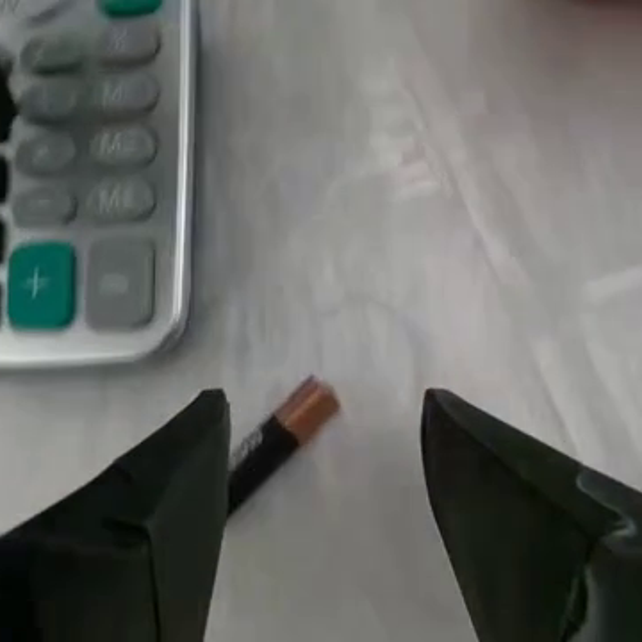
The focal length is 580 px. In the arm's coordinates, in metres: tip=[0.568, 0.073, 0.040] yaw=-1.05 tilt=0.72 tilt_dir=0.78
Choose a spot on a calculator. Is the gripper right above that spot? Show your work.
Calculator: at (8, 264)
Going straight down, the gripper lands at: (356, 440)
Gap right in the image ≈ -0.087 m
Gap up in the image ≈ 0.046 m
Image right, in the arm's axes = (cos(yaw), sin(yaw)) = (cos(-1.05), sin(-1.05)) = (0.498, -0.867)
Image up, in the arm's axes = (-sin(yaw), cos(yaw)) = (0.867, 0.498)
Move = gap right · image right + gap up · image up = -0.087 · (0.498, -0.867) + 0.046 · (0.867, 0.498) = (-0.003, 0.098) m
Goal = tip + move = (0.568, 0.073) + (-0.003, 0.098) = (0.565, 0.171) m
Distance to move = √((-0.003)² + 0.098²) = 0.098 m
Lined up (within 0.02 m)? 0.098 ≥ 0.02, so no
